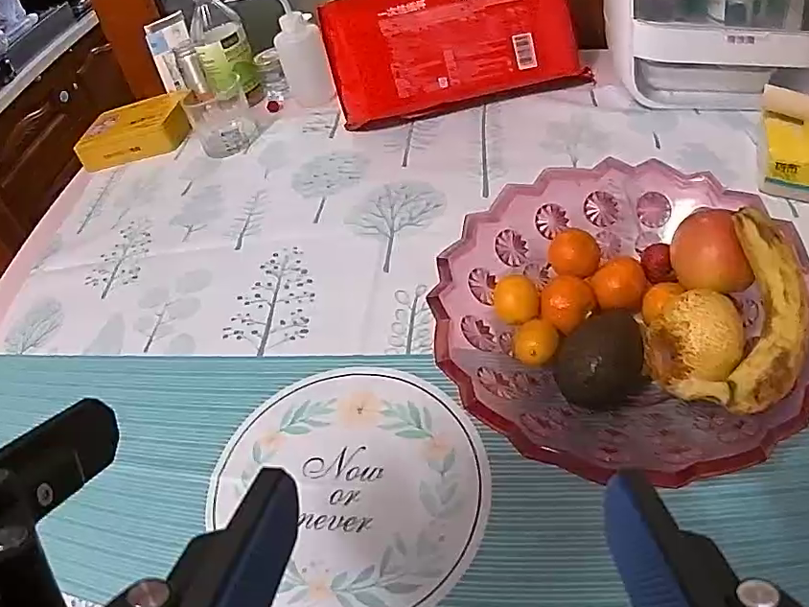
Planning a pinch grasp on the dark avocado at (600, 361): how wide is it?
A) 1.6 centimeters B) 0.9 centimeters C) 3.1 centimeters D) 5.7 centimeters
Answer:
D
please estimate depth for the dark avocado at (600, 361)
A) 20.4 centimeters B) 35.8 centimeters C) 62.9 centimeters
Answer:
B
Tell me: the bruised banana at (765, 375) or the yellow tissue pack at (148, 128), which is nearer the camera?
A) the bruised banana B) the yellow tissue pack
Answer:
A
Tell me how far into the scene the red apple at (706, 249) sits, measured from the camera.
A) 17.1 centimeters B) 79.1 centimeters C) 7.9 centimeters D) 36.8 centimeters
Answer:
D
